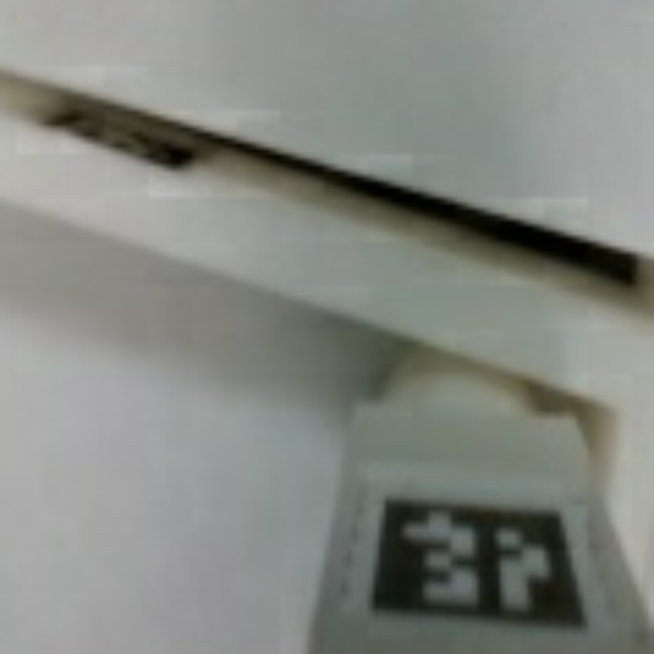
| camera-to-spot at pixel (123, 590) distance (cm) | 15.7 |
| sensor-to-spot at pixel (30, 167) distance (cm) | 12.6 |
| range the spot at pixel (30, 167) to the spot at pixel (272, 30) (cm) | 3.6 |
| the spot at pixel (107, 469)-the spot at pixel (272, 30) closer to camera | spot at pixel (272, 30) |
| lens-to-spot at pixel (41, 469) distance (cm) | 15.7 |
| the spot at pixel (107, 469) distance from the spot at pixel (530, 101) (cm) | 8.2 |
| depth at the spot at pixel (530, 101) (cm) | 11.6 |
